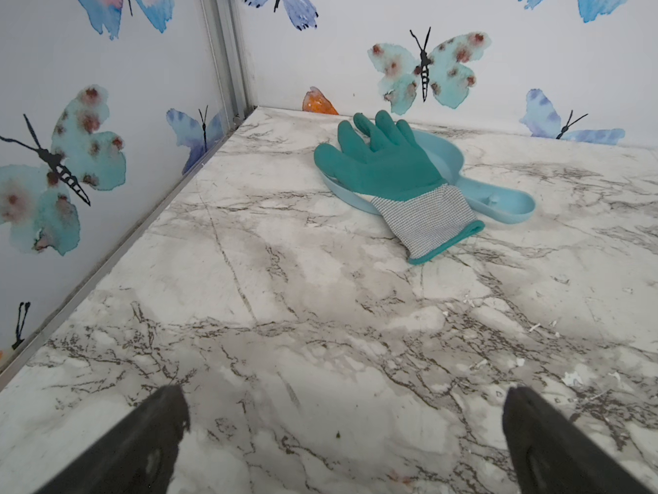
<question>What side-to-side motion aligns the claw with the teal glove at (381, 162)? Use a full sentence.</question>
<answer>To be in line with the teal glove at (381, 162), the fingertips should slide 40mm right.</answer>
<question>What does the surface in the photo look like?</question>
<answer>It is a whitish surface with a marble pattern of grey and brown veins.</answer>
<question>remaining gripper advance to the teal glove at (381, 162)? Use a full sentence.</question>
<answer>Looking down the gripper's axis, the fingertips are behind the teal glove at (381, 162) by 249mm.</answer>
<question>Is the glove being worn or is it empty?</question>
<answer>The glove is empty and lying flat.</answer>
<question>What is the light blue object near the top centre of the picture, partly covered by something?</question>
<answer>It looks like a light blue plastic dustpan or scoop with a handle.</answer>
